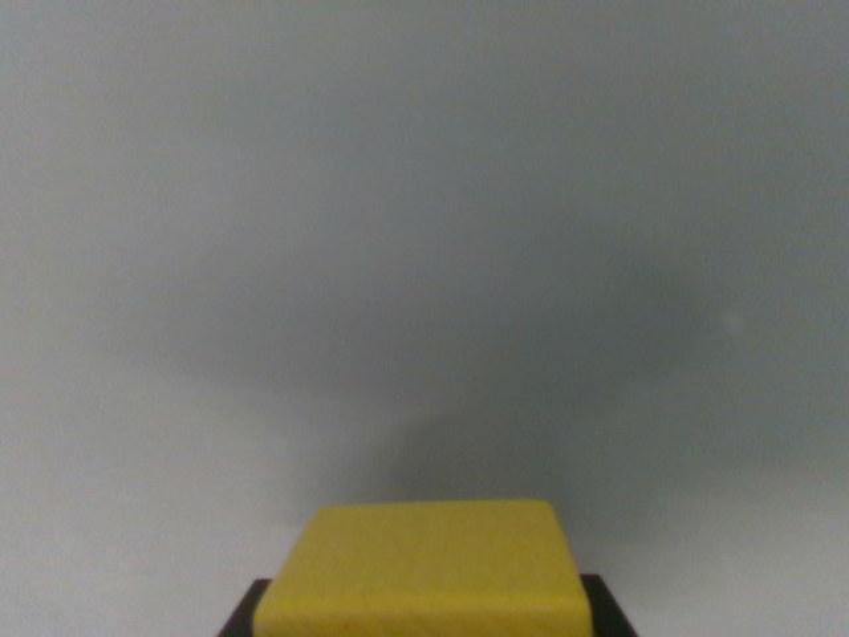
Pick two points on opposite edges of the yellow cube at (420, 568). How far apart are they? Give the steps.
Actual size ≈ 4.3 cm
Endpoints: (283, 568), (575, 568)
Size in the image = 575 - 283 = 292 px
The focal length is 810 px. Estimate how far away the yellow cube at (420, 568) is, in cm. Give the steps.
Distance from the camera = focal length * actual size / size in the image = 810 * 4.3 / 292 = 11.9 cm
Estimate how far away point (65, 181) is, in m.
0.168
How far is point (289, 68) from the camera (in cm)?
16.2
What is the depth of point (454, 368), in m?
0.166
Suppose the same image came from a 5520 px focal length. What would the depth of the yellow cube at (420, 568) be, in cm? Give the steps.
Distance from the camera = focal length * actual size / size in the image = 5520 * 4.3 / 292 = 81.3 cm
